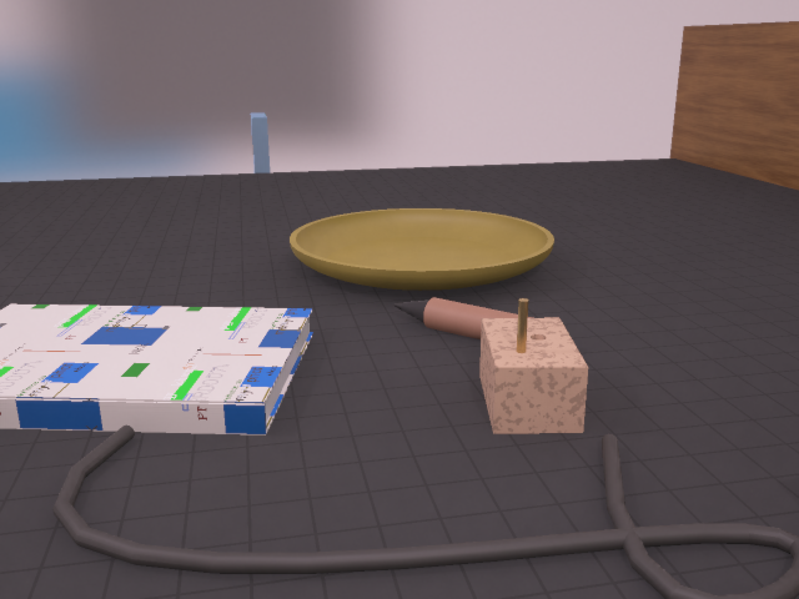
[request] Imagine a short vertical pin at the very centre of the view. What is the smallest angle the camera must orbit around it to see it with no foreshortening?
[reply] around 18°
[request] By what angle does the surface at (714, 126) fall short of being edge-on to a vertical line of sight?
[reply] around 0°
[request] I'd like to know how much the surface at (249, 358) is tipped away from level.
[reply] around 0°
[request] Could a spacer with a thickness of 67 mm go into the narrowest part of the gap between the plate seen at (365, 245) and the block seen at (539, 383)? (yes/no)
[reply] yes
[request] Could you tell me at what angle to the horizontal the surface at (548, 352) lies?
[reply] around 0°
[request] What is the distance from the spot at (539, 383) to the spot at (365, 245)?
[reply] around 325 mm
